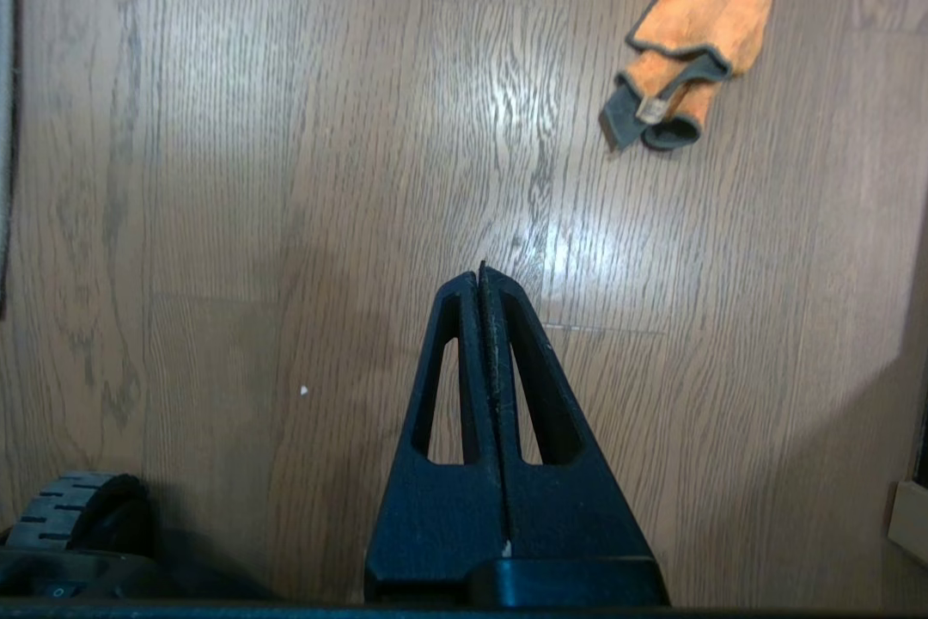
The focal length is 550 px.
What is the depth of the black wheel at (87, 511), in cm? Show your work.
Real span ≈ 11.4 cm
Edge pixels: (27, 507), (153, 516)
Apparent span = √((153 - 27)² + (516 - 507)²) = 126 px
Depth = focal length × real span / apparent span = 550 × 11.4 / 126 = 49.8 cm
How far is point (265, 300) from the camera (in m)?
0.53
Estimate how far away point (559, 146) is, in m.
0.51
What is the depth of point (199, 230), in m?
0.53
